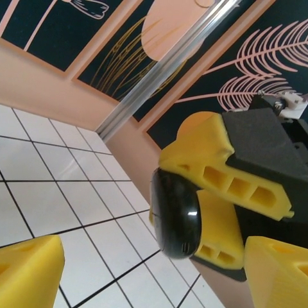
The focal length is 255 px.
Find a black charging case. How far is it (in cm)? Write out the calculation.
Pixel: (174, 215)
Opposite edges: (176, 174), (176, 258)
Span in the image = 258 - 174 = 84 px
Actual span: about 3.9 cm
Depth = focal length * actual span / span in the image = 255 * 3.9 / 84 = 11.8 cm
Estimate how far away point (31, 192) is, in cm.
39.4
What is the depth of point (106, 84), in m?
0.71
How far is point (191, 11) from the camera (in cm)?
69.1
